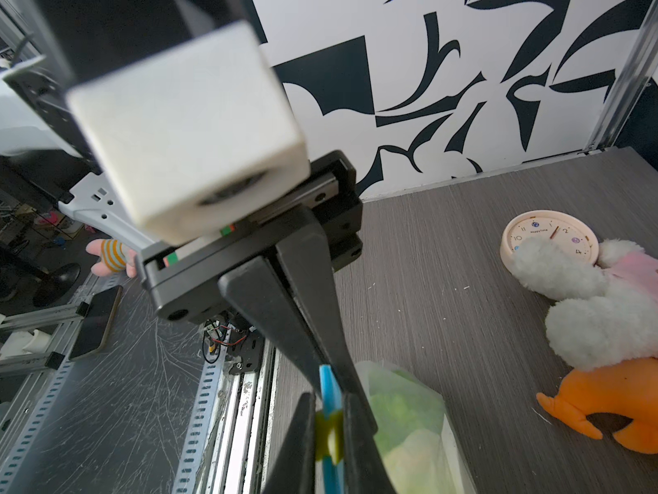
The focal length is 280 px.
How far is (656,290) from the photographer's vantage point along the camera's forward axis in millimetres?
299

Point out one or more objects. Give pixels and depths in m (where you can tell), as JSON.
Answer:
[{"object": "blue strip", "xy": [326, 380], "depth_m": 0.097}, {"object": "small clock", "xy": [550, 237]}, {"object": "yellow zipper slider", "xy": [328, 432], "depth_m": 0.082}]

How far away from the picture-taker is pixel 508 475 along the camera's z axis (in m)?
0.32

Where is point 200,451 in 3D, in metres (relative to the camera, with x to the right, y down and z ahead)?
(-0.199, 0.297, 0.433)

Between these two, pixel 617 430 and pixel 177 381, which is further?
pixel 177 381

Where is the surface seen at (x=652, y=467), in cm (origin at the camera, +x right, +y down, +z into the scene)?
(34.6, 21.9, 28.4)

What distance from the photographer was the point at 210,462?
42.3 cm

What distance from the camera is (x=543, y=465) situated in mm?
310

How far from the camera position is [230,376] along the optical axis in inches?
19.30

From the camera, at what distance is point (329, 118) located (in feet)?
1.89

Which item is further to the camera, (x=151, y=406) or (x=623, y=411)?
(x=151, y=406)

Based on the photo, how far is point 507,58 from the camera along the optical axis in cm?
48.8

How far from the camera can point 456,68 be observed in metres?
0.50

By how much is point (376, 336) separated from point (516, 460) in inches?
8.68

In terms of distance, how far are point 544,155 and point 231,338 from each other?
0.76 m

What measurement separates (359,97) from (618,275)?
18.90 inches

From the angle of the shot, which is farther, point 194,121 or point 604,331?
point 604,331

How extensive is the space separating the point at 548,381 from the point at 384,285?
26.0 centimetres
